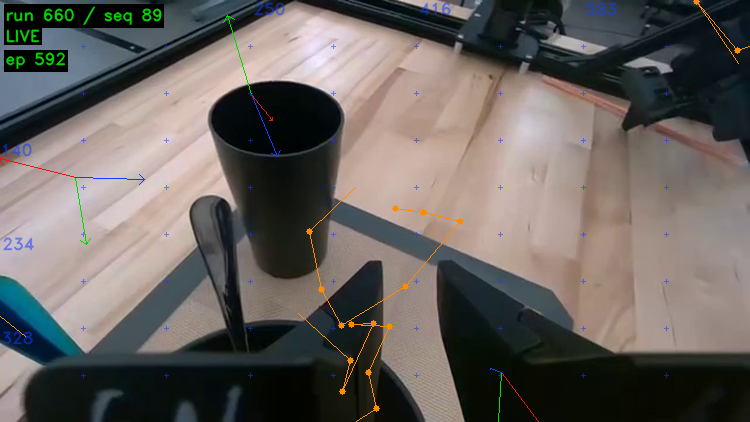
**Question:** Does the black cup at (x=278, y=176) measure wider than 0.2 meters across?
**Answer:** no

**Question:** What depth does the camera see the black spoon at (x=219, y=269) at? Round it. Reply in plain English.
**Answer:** The black spoon at (x=219, y=269) sits about 0.18 meters away.

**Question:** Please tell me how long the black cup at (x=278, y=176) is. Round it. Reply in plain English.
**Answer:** It's about 0.14 meters long.

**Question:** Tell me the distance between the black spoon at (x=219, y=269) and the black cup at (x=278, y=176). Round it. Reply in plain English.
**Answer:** About 0.06 meters.

